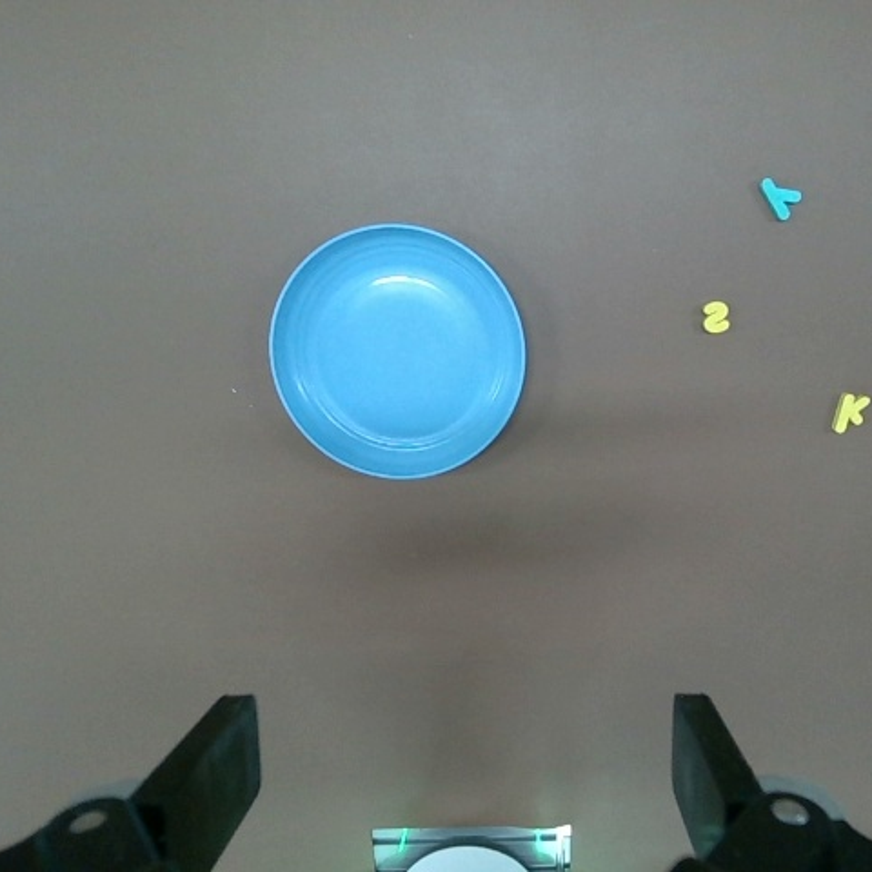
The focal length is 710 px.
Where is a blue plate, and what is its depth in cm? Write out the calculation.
Location: (395, 336)
Edge pixels: (271, 352), (524, 352)
Apparent span = 524 − 271 = 253 px
Real span ≈ 19.6 cm
Depth = focal length × real span ÷ apparent span = 710 × 19.6 ÷ 253 = 55.0 cm
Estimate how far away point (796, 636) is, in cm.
63.5
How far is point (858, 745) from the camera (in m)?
0.664
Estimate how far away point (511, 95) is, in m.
0.522
